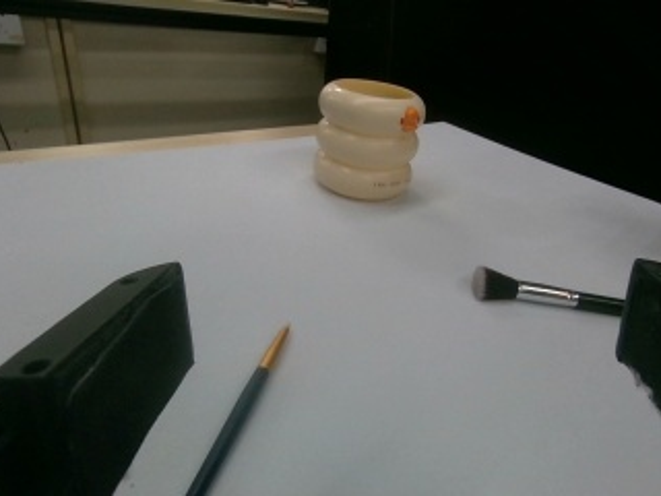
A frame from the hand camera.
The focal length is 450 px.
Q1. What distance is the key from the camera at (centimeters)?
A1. No key in view, so I can't say.

